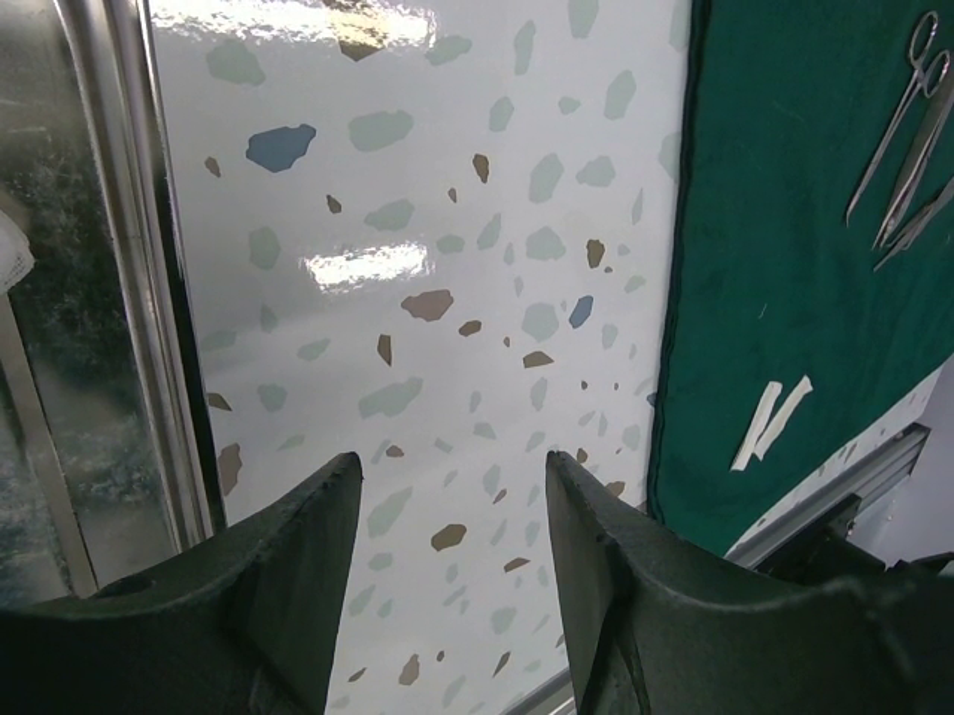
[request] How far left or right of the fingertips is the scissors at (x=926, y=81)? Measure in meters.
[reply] right: 0.289
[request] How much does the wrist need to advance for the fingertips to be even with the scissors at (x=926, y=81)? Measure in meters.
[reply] 0.293
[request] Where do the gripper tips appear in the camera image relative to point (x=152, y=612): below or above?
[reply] above
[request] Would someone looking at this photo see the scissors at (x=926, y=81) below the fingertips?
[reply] no
